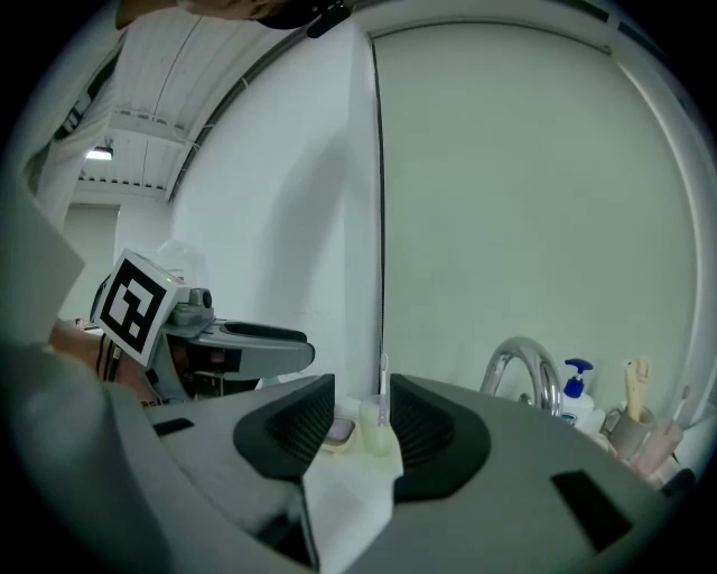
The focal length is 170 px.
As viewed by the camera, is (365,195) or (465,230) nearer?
(465,230)

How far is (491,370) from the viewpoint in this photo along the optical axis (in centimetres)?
17.7

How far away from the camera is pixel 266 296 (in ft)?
1.578

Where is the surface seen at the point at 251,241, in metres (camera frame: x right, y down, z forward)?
(-0.371, -0.158, 0.508)

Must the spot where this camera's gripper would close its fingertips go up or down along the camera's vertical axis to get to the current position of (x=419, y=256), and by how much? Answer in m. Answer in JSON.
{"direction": "up", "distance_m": 0.135}

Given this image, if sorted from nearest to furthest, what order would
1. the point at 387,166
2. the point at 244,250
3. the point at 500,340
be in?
1. the point at 500,340
2. the point at 387,166
3. the point at 244,250

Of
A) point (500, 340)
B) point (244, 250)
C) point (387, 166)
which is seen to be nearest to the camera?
point (500, 340)

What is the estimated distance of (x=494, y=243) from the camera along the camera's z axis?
13.27 inches

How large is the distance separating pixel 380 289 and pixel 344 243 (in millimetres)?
181

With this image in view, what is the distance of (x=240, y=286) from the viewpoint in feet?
1.814

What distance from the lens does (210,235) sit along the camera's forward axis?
2.347ft

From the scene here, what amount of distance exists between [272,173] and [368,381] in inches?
28.82

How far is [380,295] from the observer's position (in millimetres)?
476

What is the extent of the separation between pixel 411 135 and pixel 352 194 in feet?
1.028

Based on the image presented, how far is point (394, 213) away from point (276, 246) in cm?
34.9

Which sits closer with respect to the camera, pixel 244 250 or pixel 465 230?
pixel 465 230

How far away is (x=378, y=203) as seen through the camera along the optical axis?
0.468 meters

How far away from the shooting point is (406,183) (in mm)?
423

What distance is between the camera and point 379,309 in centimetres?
48.2

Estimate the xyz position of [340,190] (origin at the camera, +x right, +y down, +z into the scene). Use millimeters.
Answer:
(-47, -225, 355)

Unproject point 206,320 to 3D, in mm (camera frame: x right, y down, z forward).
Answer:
(-153, 32, 133)

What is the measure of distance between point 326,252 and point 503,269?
0.421 metres

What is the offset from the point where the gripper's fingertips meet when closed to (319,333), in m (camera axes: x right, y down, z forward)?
(-0.091, 0.057, 0.290)

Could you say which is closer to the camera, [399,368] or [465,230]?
[465,230]

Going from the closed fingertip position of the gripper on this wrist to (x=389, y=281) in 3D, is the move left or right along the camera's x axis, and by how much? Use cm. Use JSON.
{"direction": "right", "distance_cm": 8.6}

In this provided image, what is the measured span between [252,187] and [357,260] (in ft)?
1.666

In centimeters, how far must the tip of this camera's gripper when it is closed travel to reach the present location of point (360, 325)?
32.0
